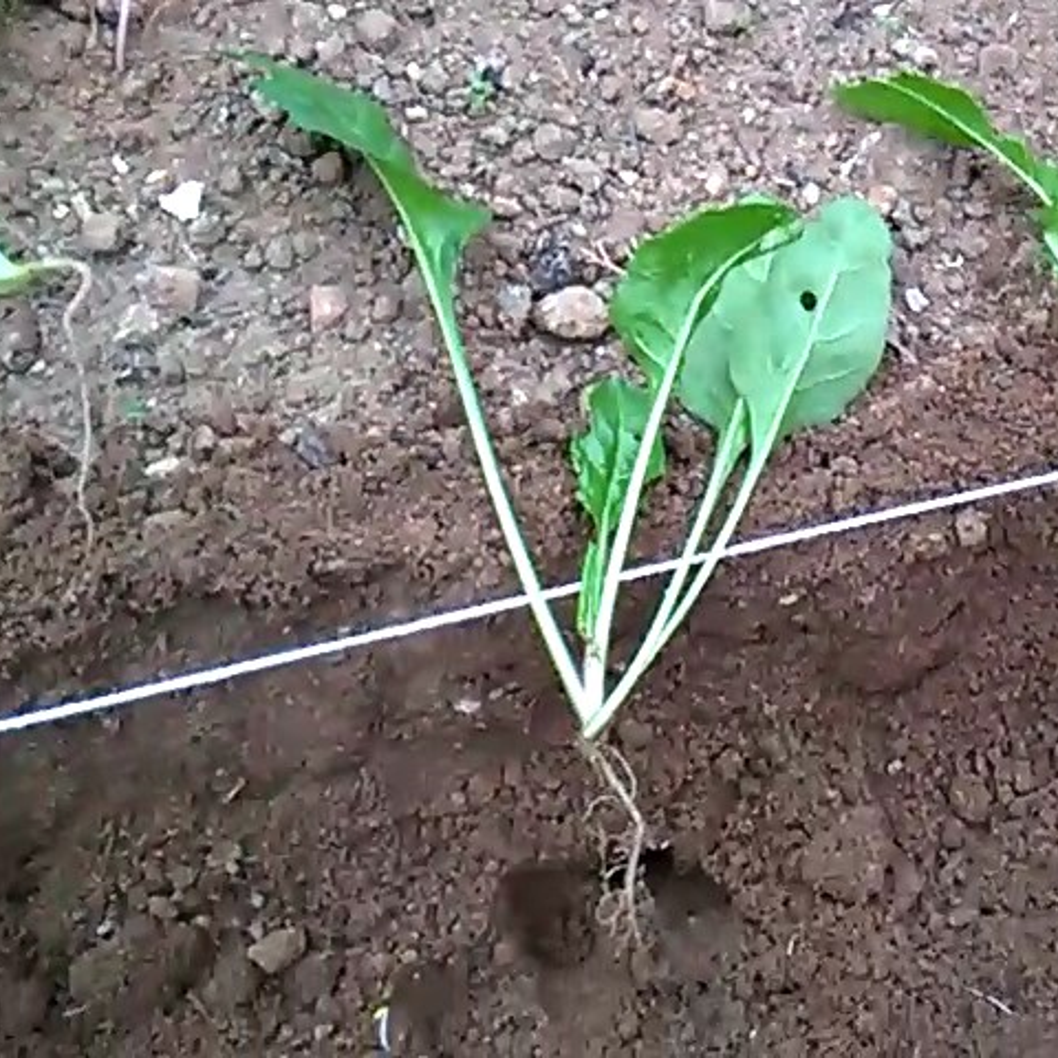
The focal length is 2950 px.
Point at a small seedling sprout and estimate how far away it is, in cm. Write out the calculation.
Pixel: (688, 344)
Edge pixels: (325, 80), (629, 920)
Apparent size = sqrt((629 - 325)^2 + (920 - 80)^2) = 893 px
Physical size ≈ 26.0 cm
Depth = focal length * physical size / apparent size = 2950 * 26.0 / 893 = 85.9 cm
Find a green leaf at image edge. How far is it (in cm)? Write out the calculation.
Pixel: (380, 153)
Edge pixels: (232, 51), (463, 247)
Apparent size = sqrt((463 - 232)^2 + (247 - 51)^2) = 303 px
Physical size ≈ 8.8 cm
Depth = focal length * physical size / apparent size = 2950 * 8.8 / 303 = 85.7 cm
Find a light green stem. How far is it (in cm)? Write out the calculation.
Pixel: (490, 457)
Edge pixels: (375, 166), (578, 708)
Apparent size = sqrt((578 - 375)^2 + (708 - 166)^2) = 579 px
Physical size ≈ 16.4 cm
Depth = focal length * physical size / apparent size = 2950 * 16.4 / 579 = 83.6 cm
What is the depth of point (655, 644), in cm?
83.6
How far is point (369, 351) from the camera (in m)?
0.87
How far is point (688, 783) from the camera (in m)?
0.85
